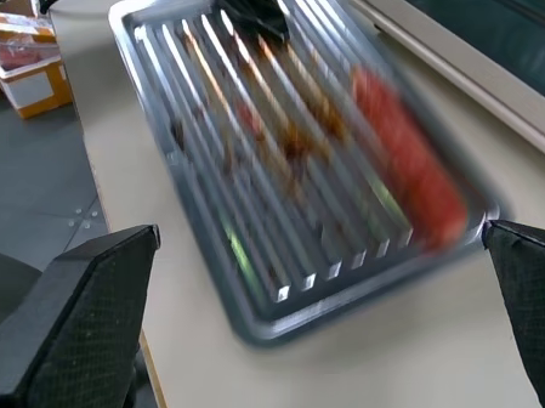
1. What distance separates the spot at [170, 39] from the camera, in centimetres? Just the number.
31
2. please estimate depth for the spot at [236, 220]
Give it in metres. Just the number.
0.25
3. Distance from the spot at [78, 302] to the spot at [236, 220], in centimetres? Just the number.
18
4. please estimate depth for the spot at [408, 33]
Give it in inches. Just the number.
14
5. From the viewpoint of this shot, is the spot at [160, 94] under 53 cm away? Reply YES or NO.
YES
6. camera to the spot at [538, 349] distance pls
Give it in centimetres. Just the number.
8
